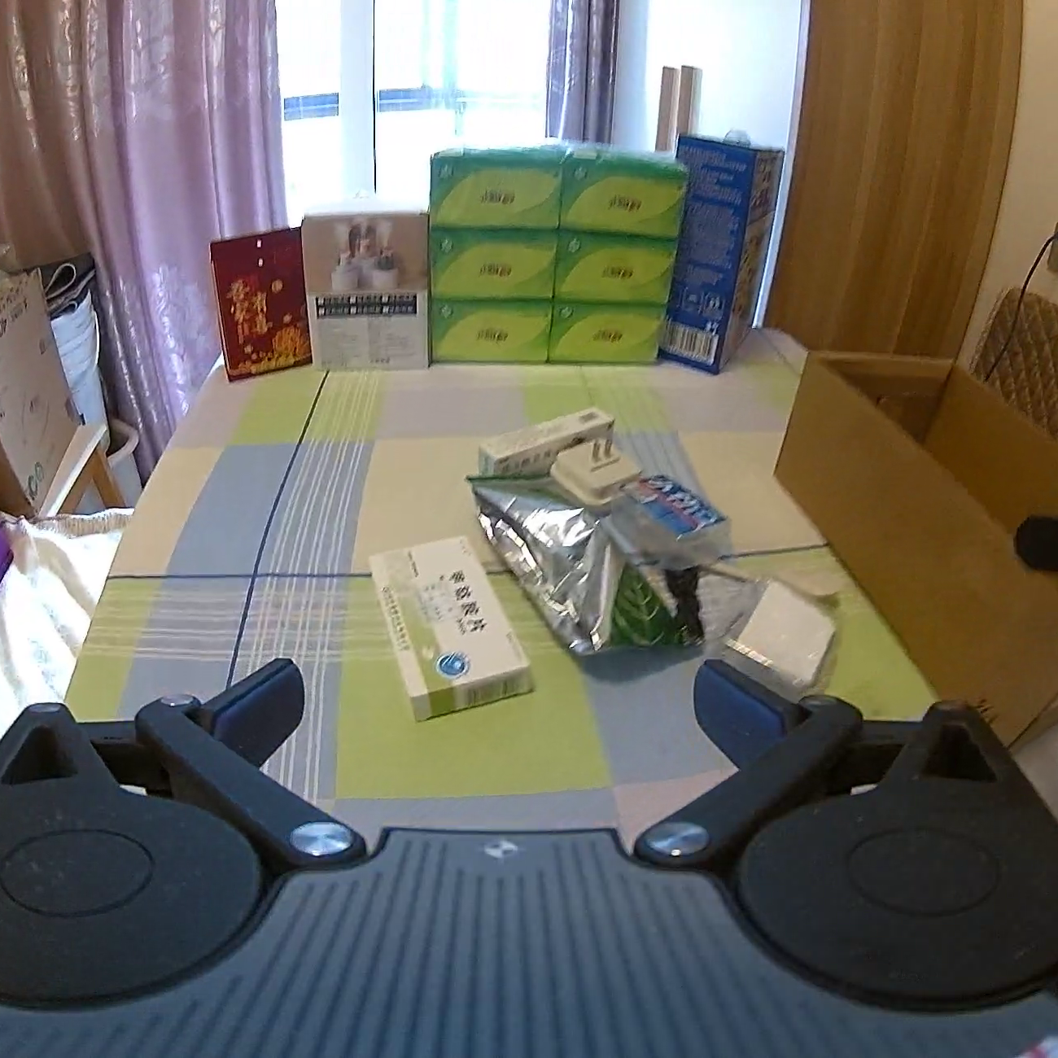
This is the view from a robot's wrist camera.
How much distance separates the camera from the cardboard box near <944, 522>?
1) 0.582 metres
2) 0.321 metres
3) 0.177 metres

2) 0.321 metres

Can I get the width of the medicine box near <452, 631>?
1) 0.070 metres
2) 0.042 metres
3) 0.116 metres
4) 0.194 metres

1) 0.070 metres

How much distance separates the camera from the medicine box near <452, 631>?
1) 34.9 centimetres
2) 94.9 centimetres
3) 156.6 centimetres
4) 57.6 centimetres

1) 34.9 centimetres

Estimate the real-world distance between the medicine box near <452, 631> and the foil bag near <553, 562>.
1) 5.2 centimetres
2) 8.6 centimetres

2) 8.6 centimetres

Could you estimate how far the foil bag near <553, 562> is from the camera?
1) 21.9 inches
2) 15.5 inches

2) 15.5 inches

